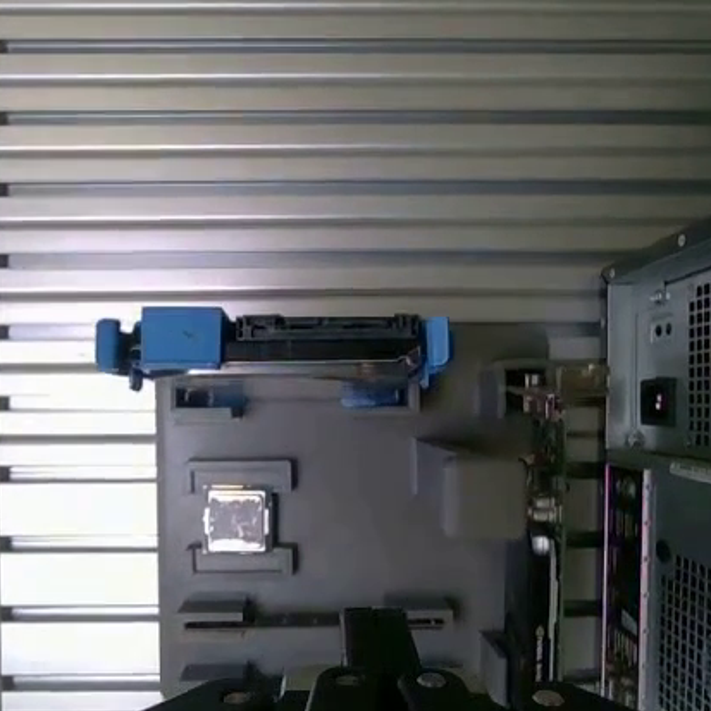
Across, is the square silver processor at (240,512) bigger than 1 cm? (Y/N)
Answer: Y.
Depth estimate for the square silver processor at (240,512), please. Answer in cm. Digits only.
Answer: 36.1
